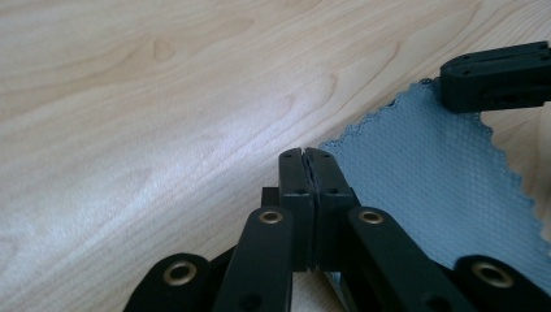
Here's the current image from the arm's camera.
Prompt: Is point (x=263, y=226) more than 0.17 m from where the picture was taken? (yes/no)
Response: No

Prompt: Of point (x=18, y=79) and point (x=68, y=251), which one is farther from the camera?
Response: In this photo, of point (x=68, y=251) and point (x=18, y=79), the more distant one is point (x=18, y=79).

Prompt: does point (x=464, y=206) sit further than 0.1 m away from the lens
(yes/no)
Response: Yes

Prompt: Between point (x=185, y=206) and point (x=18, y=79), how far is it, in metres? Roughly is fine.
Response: The real-world distance between point (x=18, y=79) and point (x=185, y=206) is approximately 0.10 m.

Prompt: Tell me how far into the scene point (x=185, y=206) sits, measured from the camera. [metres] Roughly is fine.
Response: From the lens, point (x=185, y=206) is about 0.12 m away.

